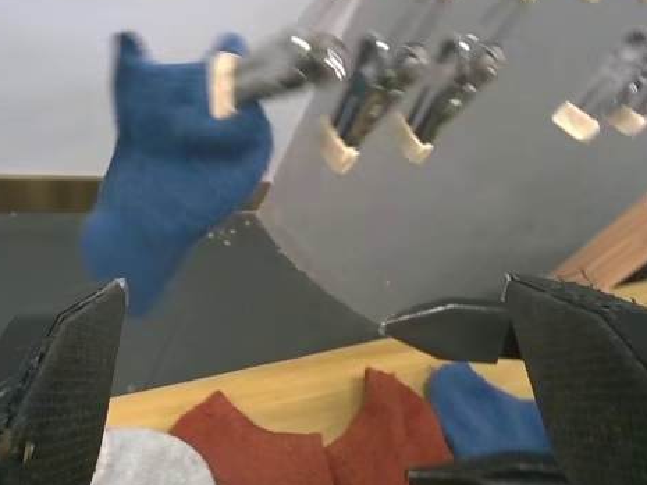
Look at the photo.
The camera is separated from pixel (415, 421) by 0.351 metres.
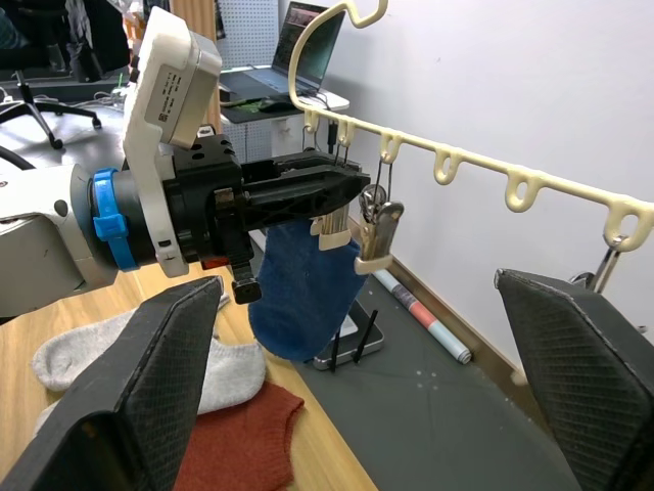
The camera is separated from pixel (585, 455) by 0.071 metres.
